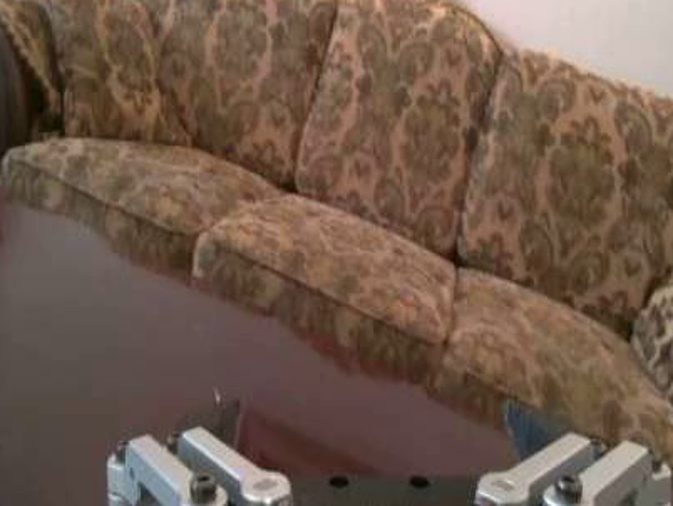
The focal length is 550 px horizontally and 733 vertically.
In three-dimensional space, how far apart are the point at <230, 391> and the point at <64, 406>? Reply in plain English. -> About 0.17 meters.
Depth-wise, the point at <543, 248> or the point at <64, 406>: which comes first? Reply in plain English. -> Pretty sure it's the point at <64, 406>.
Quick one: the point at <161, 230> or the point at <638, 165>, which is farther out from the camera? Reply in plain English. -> Farther: the point at <638, 165>
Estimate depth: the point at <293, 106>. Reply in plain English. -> Depth: 1.78 meters.
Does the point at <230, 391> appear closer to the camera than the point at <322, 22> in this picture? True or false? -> True
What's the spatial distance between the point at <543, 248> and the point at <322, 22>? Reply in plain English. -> Approximately 0.88 meters.
